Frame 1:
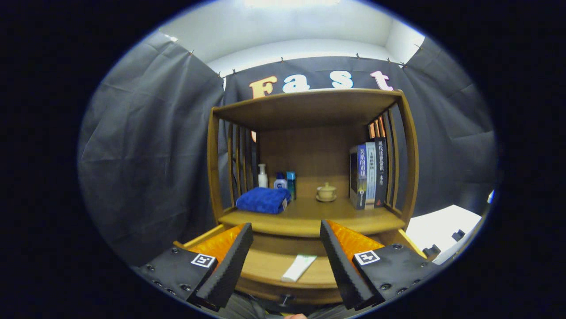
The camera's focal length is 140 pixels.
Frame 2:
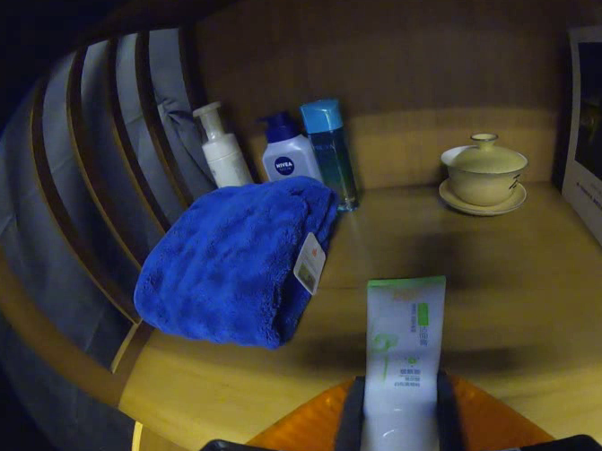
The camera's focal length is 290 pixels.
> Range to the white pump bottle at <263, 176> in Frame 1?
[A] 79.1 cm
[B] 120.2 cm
A
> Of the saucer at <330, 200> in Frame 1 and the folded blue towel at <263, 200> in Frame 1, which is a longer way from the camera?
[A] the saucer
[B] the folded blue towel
A
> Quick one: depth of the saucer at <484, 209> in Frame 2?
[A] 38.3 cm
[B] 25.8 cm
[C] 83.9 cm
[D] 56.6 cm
B
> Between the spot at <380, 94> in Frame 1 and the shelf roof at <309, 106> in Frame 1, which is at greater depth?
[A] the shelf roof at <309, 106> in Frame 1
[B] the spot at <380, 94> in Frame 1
A
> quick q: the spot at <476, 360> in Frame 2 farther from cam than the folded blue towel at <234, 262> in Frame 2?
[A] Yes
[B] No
B
